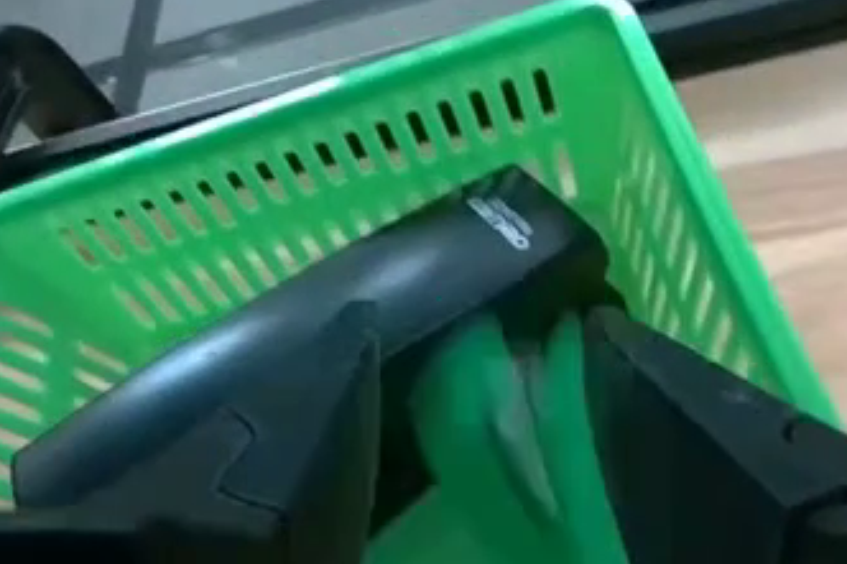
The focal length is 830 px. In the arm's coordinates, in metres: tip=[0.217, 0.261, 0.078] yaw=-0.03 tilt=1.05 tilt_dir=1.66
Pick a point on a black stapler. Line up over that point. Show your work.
Black stapler: pixel (440, 271)
Spot straight below the gripper: (513, 433)
Error right in the picture ≈ -0.010 m
Error up in the picture ≈ 0.025 m
Picture right, in the arm's axes = (cos(yaw), sin(yaw)) = (cos(-0.03), sin(-0.03)) = (1.000, -0.030)
Picture up, in the arm's axes = (-sin(yaw), cos(yaw)) = (0.030, 1.000)
Move = error right × picture right + error up × picture up = -0.010 × (1.000, -0.030) + 0.025 × (0.030, 1.000) = (-0.009, 0.025) m
Target = tip + move = (0.217, 0.261) + (-0.009, 0.025) = (0.208, 0.286) m
Distance to move = √((-0.009)² + 0.025²) = 0.027 m
Lined up before the move (within 0.02 m)? 0.027 ≥ 0.02, so no
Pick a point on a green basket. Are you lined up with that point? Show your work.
Green basket: pixel (348, 167)
Spot straight below the gripper: (513, 433)
Error right in the picture ≈ -0.029 m
Error up in the picture ≈ 0.057 m
Picture right, in the arm's axes = (cos(yaw), sin(yaw)) = (cos(-0.03), sin(-0.03)) = (1.000, -0.030)
Picture up, in the arm's axes = (-sin(yaw), cos(yaw)) = (0.030, 1.000)
Move = error right × picture right + error up × picture up = -0.029 × (1.000, -0.030) + 0.057 × (0.030, 1.000) = (-0.027, 0.058) m
Target = tip + move = (0.217, 0.261) + (-0.027, 0.058) = (0.190, 0.319) m
Distance to move = √((-0.027)² + 0.058²) = 0.064 m
Lined up (within 0.02 m)? 0.064 ≥ 0.02, so no
